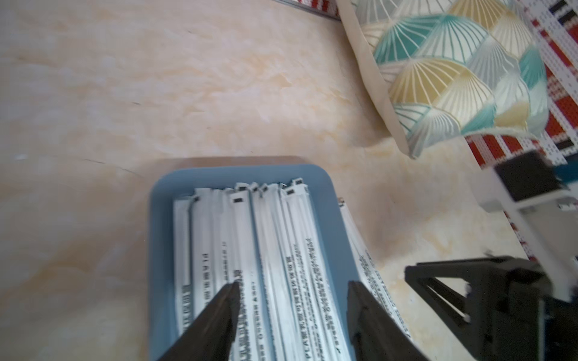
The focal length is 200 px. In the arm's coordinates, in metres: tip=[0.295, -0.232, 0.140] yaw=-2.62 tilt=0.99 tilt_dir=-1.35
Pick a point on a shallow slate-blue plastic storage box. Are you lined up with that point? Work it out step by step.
Shallow slate-blue plastic storage box: at (177, 184)
Going straight down, the gripper lands at: (241, 288)
Gap right in the image ~ -0.070 m
Gap up in the image ~ 0.083 m
Image right, in the arm's axes = (cos(yaw), sin(yaw)) = (cos(-2.62), sin(-2.62)) = (-0.867, -0.498)
Image up, in the arm's axes = (-sin(yaw), cos(yaw)) = (0.498, -0.867)
Move = gap right * image right + gap up * image up = -0.070 * (-0.867, -0.498) + 0.083 * (0.498, -0.867) = (0.102, -0.037) m
New position = tip + move = (0.295, -0.232) + (0.102, -0.037) = (0.397, -0.269) m
Length of the move = sqrt(0.102**2 + (-0.037)**2) = 0.109 m
Lined up (within 0.02 m)? 0.109 >= 0.02, so no
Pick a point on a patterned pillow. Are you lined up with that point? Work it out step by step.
Patterned pillow: at (456, 55)
Going straight down, the gripper lands at: (241, 288)
Gap right in the image ~ 0.235 m
Gap up in the image ~ 0.263 m
Image right, in the arm's axes = (cos(yaw), sin(yaw)) = (cos(-2.62), sin(-2.62)) = (-0.867, -0.498)
Image up, in the arm's axes = (-sin(yaw), cos(yaw)) = (0.498, -0.867)
Move = gap right * image right + gap up * image up = 0.235 * (-0.867, -0.498) + 0.263 * (0.498, -0.867) = (-0.073, -0.345) m
New position = tip + move = (0.295, -0.232) + (-0.073, -0.345) = (0.222, -0.577) m
Length of the move = sqrt((-0.073)**2 + (-0.345)**2) = 0.353 m
Lined up (within 0.02 m)? 0.353 >= 0.02, so no
